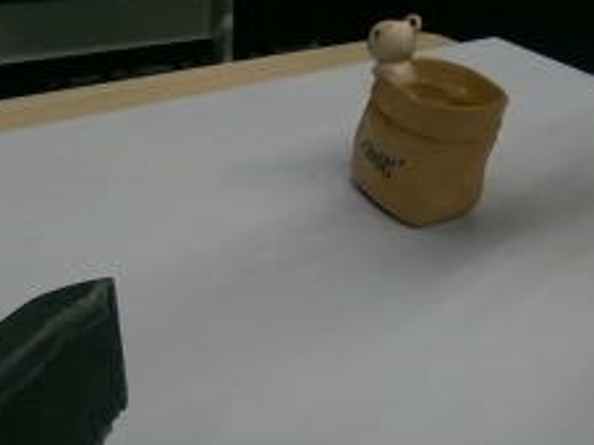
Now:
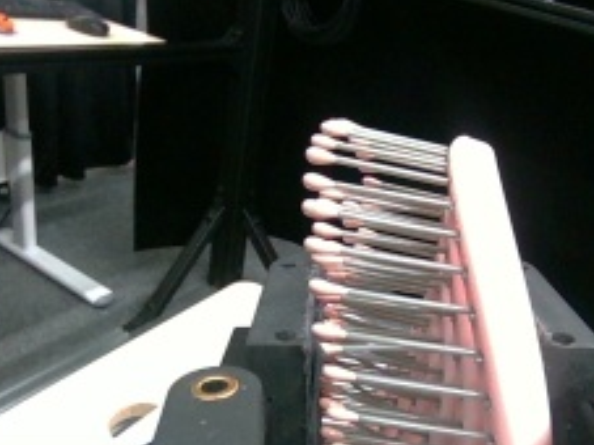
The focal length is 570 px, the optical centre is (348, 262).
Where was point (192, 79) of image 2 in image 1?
out of view
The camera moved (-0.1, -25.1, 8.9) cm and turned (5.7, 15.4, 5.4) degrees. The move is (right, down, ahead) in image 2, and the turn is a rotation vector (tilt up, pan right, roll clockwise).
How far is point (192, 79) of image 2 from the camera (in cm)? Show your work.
Same point in image 1: out of view, so can't triangulate
Depth ≈ 149.0 cm
